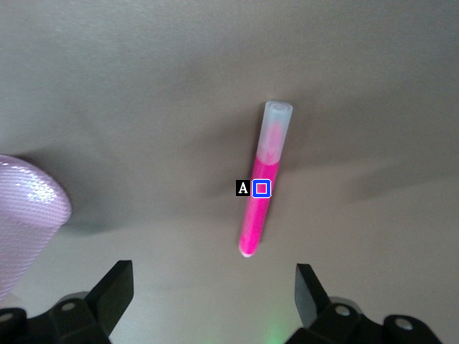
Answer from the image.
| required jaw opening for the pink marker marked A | 1.6 centimeters |
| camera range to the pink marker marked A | 19.4 centimeters |
